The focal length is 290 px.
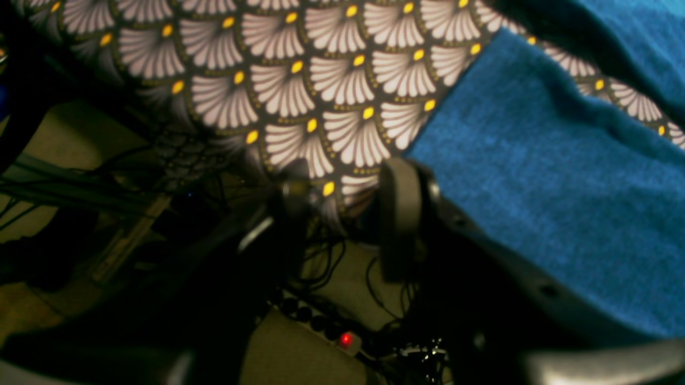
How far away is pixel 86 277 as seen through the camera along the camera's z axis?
0.789 meters

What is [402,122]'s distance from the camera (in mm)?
132

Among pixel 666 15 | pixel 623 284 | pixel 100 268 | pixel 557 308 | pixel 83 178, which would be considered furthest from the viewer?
pixel 100 268

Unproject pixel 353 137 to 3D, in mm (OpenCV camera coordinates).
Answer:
(3, -26, 129)

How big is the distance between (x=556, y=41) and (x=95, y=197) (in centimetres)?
79.6

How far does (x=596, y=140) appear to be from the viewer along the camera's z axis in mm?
132

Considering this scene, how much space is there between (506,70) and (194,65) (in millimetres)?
139

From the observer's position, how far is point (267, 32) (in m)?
0.137

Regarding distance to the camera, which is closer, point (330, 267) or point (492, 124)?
point (492, 124)

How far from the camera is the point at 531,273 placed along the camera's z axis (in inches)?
2.44

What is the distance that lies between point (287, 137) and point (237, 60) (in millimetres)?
44

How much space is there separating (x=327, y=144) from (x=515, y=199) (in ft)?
0.281

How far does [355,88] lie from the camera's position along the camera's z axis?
0.441 feet

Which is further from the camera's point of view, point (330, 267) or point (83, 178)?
point (330, 267)

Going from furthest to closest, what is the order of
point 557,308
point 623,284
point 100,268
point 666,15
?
1. point 100,268
2. point 666,15
3. point 623,284
4. point 557,308

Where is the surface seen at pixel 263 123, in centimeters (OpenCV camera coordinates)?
(-3.6, -3.1, 12.6)

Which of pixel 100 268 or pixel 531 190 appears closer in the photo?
pixel 531 190

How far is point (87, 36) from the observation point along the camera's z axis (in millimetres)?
129

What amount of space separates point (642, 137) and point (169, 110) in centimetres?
21.3

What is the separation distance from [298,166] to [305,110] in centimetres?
2.7

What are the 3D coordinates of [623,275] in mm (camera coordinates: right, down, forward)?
(117, 34, 121)

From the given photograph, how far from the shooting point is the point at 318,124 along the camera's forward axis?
5.07 inches

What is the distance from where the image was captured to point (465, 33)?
145mm
